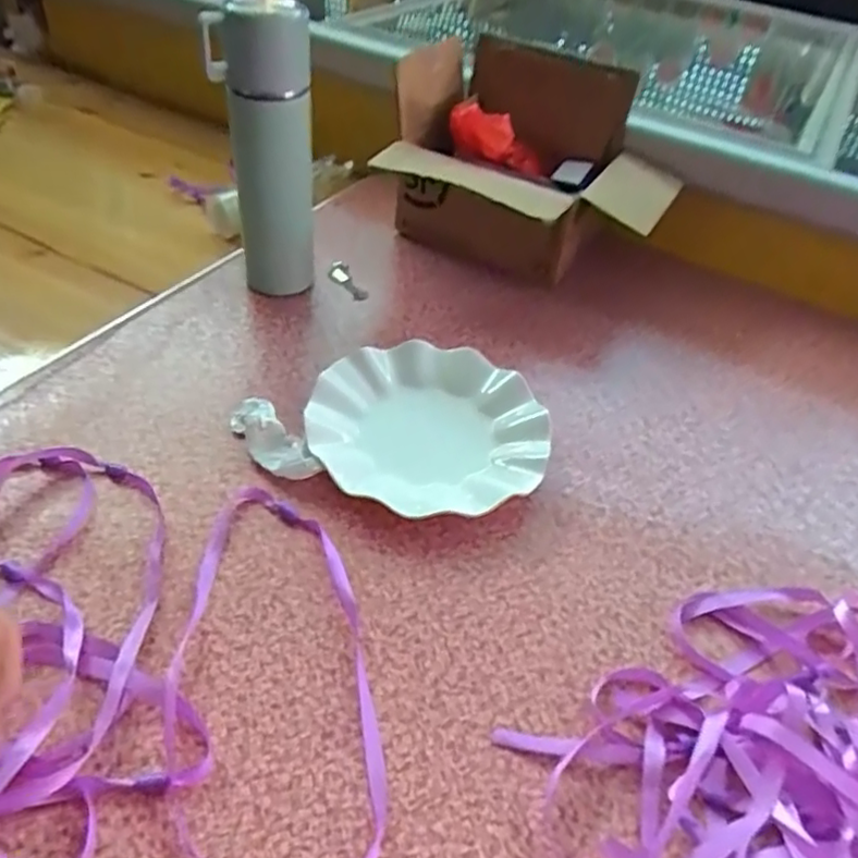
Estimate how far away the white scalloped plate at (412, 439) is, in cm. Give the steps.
Opposite edges: (304, 430), (551, 430)
True span: about 19.5 cm
Span in pixels = 551 - 304 = 247 px
Focal length: about 670 px
Distance from the camera = focal length * true span / span in pixels = 670 * 19.5 / 247 = 52.9 cm
